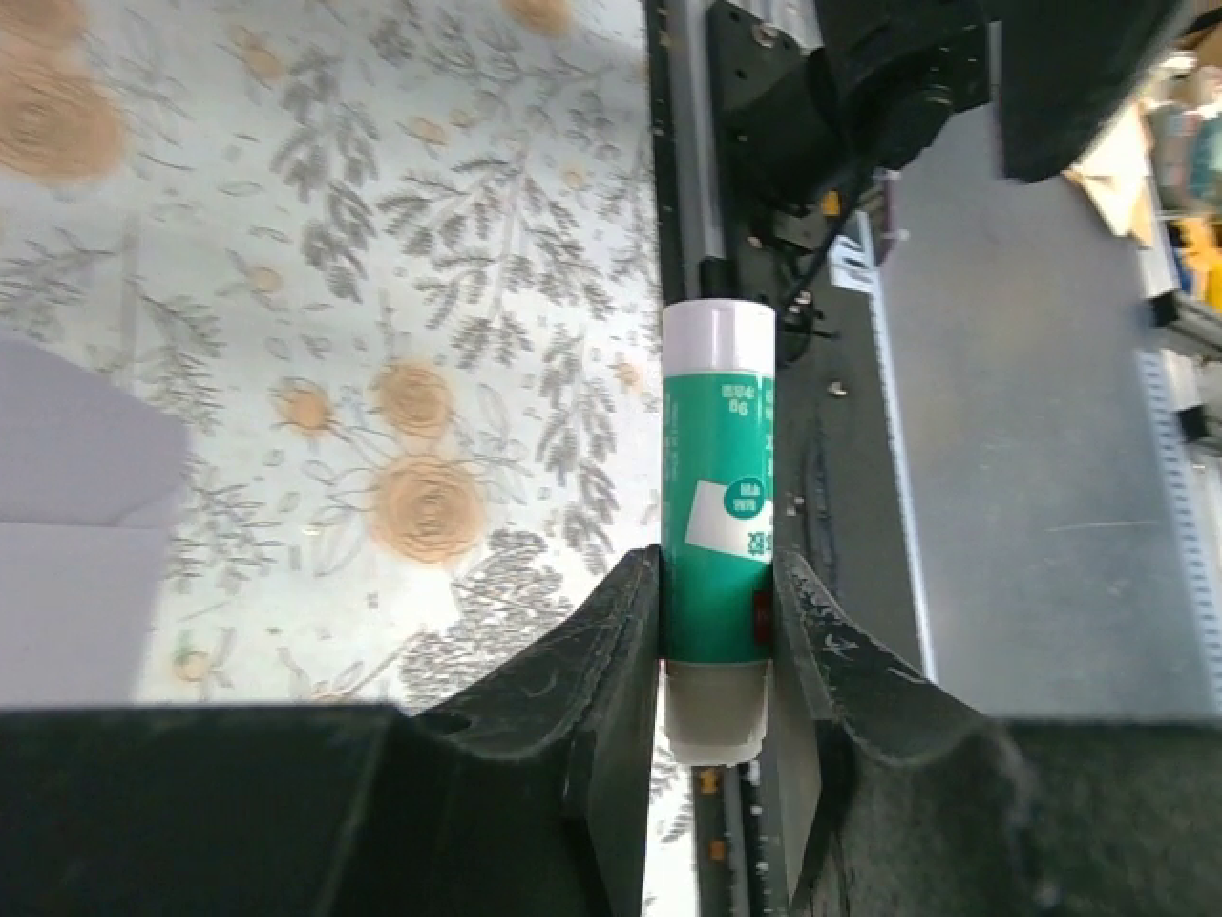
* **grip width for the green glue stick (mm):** 18
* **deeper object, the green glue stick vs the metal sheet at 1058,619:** metal sheet
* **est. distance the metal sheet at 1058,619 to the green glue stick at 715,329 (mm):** 464
